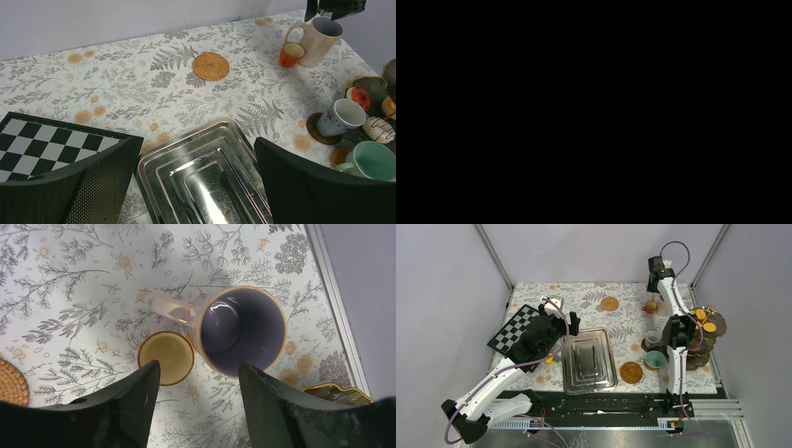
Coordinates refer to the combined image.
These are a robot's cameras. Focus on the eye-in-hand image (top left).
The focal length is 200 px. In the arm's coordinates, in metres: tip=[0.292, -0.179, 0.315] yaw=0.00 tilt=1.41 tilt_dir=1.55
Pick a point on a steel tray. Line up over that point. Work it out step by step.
Steel tray: at (205, 172)
Going straight down, the gripper lands at: (185, 198)
Gap right in the picture ≈ 0.041 m
Gap up in the picture ≈ 0.052 m
Picture right, in the arm's axes = (cos(yaw), sin(yaw)) = (cos(0.00), sin(0.00)) = (1.000, 0.000)
Picture up, in the arm's axes = (-sin(yaw), cos(yaw)) = (0.000, 1.000)
Move = gap right · picture right + gap up · picture up = 0.041 · (1.000, 0.000) + 0.052 · (0.000, 1.000) = (0.041, 0.052) m
Goal = tip + move = (0.292, -0.179) + (0.041, 0.052) = (0.333, -0.127) m
Length of the move = √(0.041² + 0.052²) = 0.066 m
Lined up to begin with (within 0.02 m)? 0.066 ≥ 0.02, so no
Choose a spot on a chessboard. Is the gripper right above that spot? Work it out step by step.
Chessboard: at (42, 149)
Going straight down, the gripper lands at: (185, 198)
Gap right in the picture ≈ -0.303 m
Gap up in the picture ≈ 0.089 m
Picture right, in the arm's axes = (cos(yaw), sin(yaw)) = (cos(0.00), sin(0.00)) = (1.000, 0.000)
Picture up, in the arm's axes = (-sin(yaw), cos(yaw)) = (0.000, 1.000)
Move = gap right · picture right + gap up · picture up = -0.303 · (1.000, 0.000) + 0.089 · (0.000, 1.000) = (-0.303, 0.089) m
Goal = tip + move = (0.292, -0.179) + (-0.303, 0.089) = (-0.011, -0.090) m
Length of the move = √((-0.303)² + 0.089²) = 0.316 m
Lined up (within 0.02 m)? 0.316 ≥ 0.02, so no
